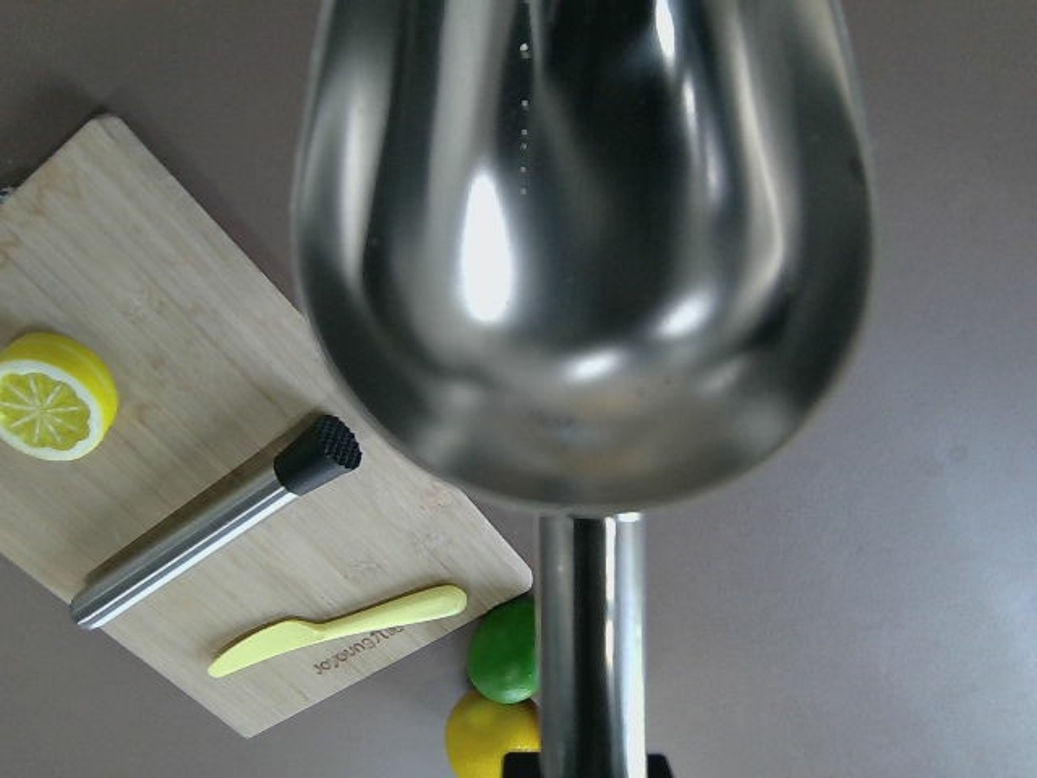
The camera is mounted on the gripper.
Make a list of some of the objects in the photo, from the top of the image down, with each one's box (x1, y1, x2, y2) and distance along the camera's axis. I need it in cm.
- wooden cutting board: [0, 117, 531, 736], 34.6 cm
- cut lemon half: [0, 332, 118, 460], 35.8 cm
- metal muddler: [70, 415, 361, 629], 36.2 cm
- yellow knife: [207, 585, 467, 678], 43.5 cm
- green lime: [468, 596, 538, 703], 43.1 cm
- yellow lemon: [446, 692, 540, 778], 45.2 cm

